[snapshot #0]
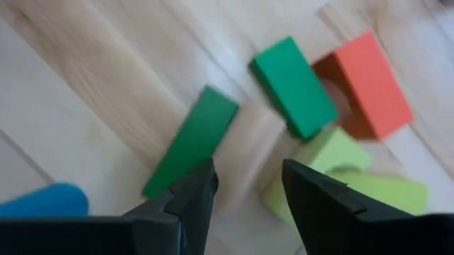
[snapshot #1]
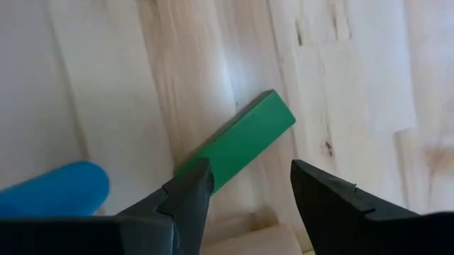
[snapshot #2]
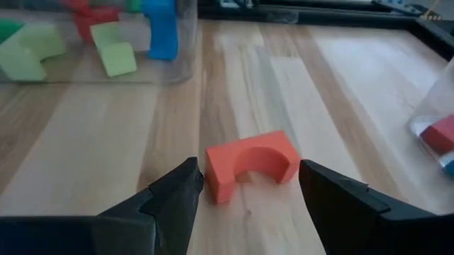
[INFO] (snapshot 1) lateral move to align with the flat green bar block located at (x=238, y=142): 7 mm left
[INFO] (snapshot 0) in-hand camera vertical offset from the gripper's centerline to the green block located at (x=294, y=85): 31 mm up
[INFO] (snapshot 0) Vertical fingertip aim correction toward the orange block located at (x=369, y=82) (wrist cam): up
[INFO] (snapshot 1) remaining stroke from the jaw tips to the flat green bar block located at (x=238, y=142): 23 mm
